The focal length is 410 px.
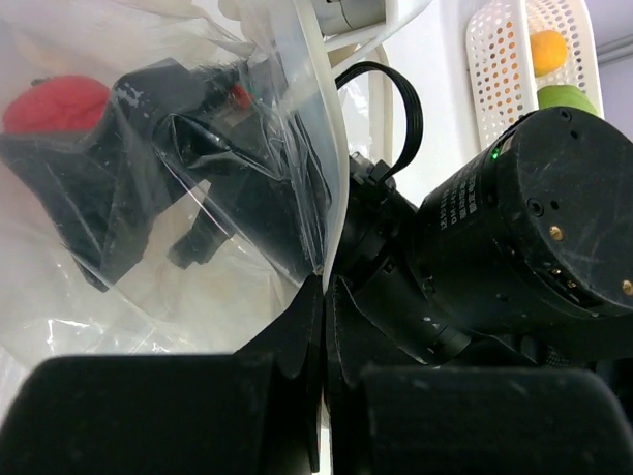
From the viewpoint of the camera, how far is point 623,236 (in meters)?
0.101

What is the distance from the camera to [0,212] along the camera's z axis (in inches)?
8.66

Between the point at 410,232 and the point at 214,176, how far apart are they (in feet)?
0.247

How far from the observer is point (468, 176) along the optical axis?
0.121 m

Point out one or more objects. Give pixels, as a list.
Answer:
- clear zip-top bag (141, 265)
- red ball (58, 101)

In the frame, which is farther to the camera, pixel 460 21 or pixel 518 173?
pixel 460 21

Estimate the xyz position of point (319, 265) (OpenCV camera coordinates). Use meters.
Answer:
(0.001, 0.011, 0.154)

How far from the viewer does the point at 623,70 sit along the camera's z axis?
75.7 centimetres

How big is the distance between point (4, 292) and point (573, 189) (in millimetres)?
266

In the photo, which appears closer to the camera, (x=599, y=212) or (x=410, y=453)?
(x=410, y=453)

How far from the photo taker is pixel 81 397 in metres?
0.033

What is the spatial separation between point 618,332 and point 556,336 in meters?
0.021

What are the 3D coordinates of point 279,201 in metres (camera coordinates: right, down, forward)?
(-0.014, -0.014, 0.151)

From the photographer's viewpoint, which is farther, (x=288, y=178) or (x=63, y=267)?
(x=63, y=267)

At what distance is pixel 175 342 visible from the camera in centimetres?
27.9

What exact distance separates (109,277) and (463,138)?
1.447ft

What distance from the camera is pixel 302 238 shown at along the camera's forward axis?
154 millimetres

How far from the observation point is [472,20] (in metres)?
0.490
